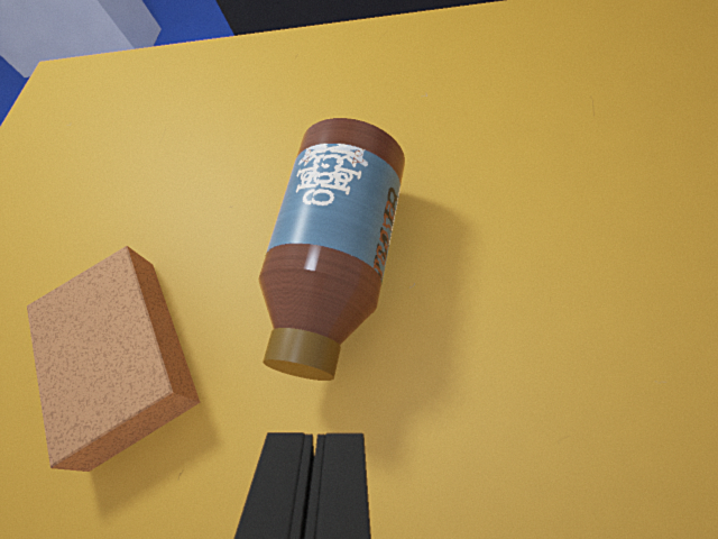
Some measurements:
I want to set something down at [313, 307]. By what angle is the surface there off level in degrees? approx. 38 degrees
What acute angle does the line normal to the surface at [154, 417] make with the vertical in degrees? approx. 90 degrees
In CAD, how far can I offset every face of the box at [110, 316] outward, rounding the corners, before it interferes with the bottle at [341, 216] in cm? approx. 4.5 cm
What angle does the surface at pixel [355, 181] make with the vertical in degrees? approx. 59 degrees
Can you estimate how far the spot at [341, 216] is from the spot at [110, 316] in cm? approx. 13.0 cm
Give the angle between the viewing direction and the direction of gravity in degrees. approx. 30 degrees
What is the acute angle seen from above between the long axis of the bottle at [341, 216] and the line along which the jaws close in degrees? approx. 79 degrees
